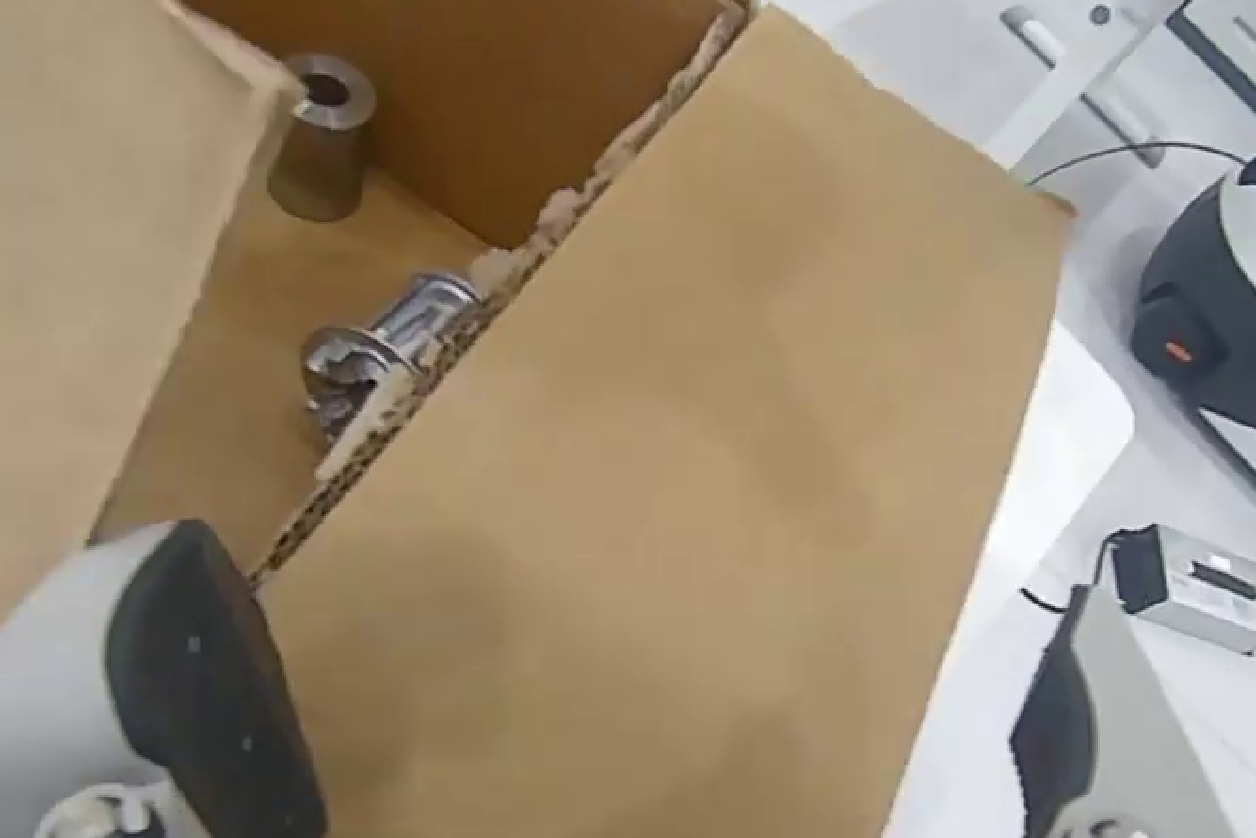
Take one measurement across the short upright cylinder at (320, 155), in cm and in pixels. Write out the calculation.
Physical size ≈ 6.2 cm
Edge pixels: (307, 222), (339, 59)
Size in the image = √((339 − 307)² + (222 − 59)²) = 166 px
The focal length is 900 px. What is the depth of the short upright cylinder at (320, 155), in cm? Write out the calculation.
Depth = focal length × physical size ÷ size in the image = 900 × 6.2 ÷ 166 = 33.6 cm
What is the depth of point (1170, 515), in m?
1.51
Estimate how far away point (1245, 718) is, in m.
1.39
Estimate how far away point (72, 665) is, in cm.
8.3
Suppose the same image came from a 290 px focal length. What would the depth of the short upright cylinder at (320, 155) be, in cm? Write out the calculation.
Depth = focal length × physical size ÷ size in the image = 290 × 6.2 ÷ 166 = 10.8 cm
